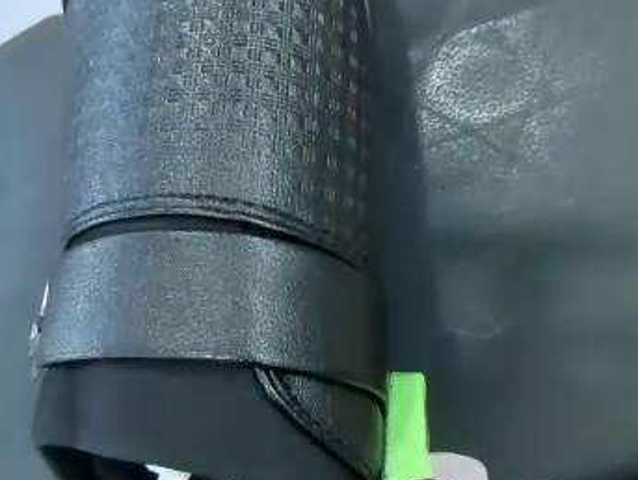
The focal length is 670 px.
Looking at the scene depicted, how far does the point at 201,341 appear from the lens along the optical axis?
10.0 centimetres

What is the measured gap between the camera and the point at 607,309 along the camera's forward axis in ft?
0.720

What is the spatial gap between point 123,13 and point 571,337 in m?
0.180

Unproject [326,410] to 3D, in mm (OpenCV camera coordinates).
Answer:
(1, 27, 105)

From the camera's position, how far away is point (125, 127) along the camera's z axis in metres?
0.112

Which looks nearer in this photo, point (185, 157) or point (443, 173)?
point (185, 157)

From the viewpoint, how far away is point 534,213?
22.3 cm

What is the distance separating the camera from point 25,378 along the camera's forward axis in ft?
0.917

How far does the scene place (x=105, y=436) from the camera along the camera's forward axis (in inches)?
3.82

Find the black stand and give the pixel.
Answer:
(573, 147)

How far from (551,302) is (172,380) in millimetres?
162

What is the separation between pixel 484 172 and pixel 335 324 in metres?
0.133

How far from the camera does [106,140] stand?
113 millimetres

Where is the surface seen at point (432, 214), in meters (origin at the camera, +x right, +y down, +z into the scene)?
(0.039, -0.009, 0.231)

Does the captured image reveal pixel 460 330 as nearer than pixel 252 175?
No

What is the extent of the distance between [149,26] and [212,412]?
0.068m

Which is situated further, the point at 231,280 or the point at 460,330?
the point at 460,330

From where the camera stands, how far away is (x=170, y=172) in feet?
0.355
